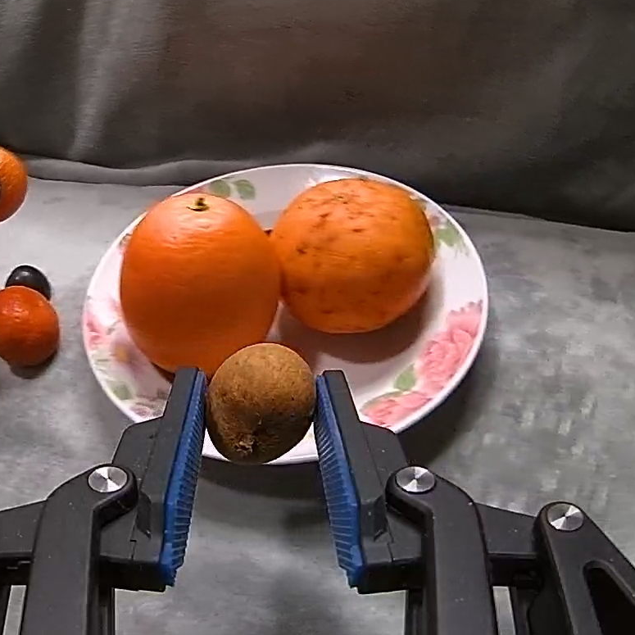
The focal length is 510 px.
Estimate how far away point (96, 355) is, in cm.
19.7
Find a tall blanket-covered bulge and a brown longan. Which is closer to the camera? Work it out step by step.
Tall blanket-covered bulge: pixel (333, 25), depth ≈ 24.8 cm
Brown longan: pixel (259, 414), depth ≈ 10.5 cm
Depths: 10.5 < 24.8
Closer to the camera: brown longan
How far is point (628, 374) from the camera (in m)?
0.180
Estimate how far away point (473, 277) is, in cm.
20.4
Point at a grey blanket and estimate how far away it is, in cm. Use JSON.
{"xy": [578, 378], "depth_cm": 18.5}
